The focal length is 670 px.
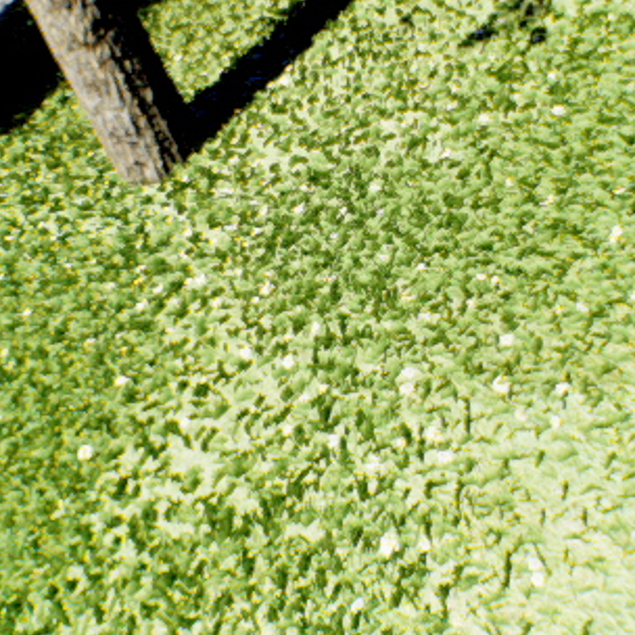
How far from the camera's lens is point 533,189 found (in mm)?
4253

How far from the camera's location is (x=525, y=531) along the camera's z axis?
3178 mm

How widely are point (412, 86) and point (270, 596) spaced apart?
155 inches

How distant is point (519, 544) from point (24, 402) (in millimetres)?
3409

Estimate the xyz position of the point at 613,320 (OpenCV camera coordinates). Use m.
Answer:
(1.61, 0.00, 3.58)

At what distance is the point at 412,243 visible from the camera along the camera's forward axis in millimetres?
4353

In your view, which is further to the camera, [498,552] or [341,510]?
[341,510]

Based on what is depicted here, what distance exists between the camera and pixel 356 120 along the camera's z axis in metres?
5.34

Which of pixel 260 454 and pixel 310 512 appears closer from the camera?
pixel 310 512

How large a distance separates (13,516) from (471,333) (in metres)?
2.90

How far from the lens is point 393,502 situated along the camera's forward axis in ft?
11.4

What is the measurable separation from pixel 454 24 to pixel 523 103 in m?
1.43

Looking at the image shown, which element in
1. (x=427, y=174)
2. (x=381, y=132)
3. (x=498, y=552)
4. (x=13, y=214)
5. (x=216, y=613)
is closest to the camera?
(x=498, y=552)

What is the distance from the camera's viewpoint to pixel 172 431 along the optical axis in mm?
4220

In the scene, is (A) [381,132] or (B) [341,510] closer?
(B) [341,510]

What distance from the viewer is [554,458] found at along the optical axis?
130 inches

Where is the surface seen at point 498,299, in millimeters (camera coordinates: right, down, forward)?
(1066, -123, 3873)

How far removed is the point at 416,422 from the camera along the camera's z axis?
11.8 ft

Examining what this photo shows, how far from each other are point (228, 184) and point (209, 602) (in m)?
3.11

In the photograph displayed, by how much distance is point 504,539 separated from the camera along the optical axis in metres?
3.19

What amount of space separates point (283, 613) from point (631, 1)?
510 cm

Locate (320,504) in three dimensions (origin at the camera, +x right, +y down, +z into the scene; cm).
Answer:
(3, 93, 363)

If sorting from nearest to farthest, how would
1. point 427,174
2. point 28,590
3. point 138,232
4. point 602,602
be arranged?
point 602,602
point 28,590
point 427,174
point 138,232
